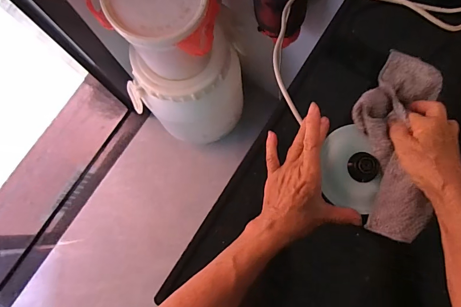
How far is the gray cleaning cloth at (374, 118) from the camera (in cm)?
40.4
